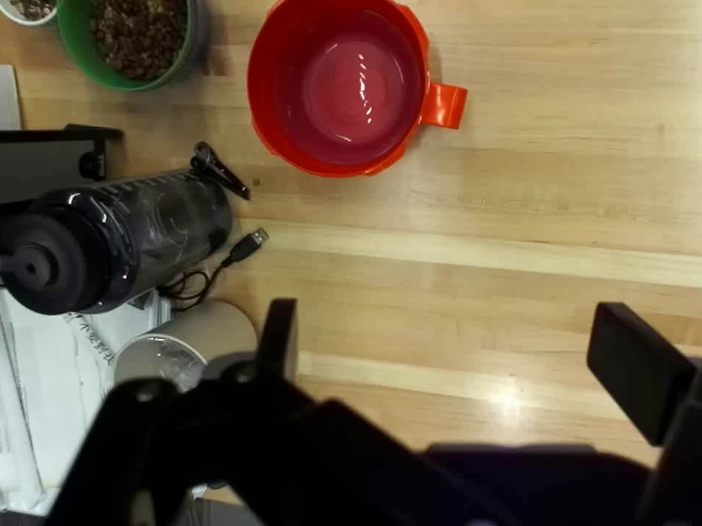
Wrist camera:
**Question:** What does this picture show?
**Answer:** A robot gripper's view of a light wooden surface with a handled red cup, a dark bottle, a cable and several other items gathered mostly on the left.

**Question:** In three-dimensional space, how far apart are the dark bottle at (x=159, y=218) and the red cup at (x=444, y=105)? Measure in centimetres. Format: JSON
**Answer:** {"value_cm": 22.8}

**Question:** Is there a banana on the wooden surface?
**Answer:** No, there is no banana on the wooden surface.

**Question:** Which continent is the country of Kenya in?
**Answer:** Kenya is in Africa.

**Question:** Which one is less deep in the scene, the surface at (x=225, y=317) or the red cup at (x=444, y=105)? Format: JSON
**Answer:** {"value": "red cup at (x=444, y=105)"}

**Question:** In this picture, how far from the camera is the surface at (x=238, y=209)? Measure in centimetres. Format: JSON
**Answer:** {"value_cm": 52.6}

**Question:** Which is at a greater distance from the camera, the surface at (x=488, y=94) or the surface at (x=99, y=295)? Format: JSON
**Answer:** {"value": "surface at (x=488, y=94)"}

